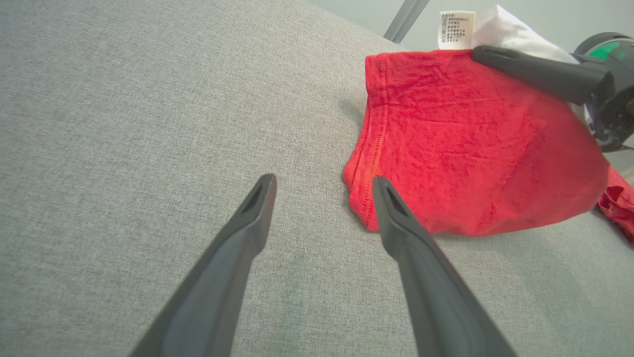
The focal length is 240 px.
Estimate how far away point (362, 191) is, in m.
0.188
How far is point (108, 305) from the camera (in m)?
0.120
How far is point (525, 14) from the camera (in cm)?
62.1
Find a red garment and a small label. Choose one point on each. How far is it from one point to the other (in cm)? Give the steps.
Red garment: at (481, 147), depth ≈ 18.6 cm
Small label: at (456, 20), depth ≈ 17.2 cm
Difference in the image plane ≈ 9.5 cm
Depth difference = 18.6 − 17.2 = 1.4 cm
Total distance = √(difference in the image plane² + depth difference²) = √(9.5² + 1.4²) = 9.6 cm
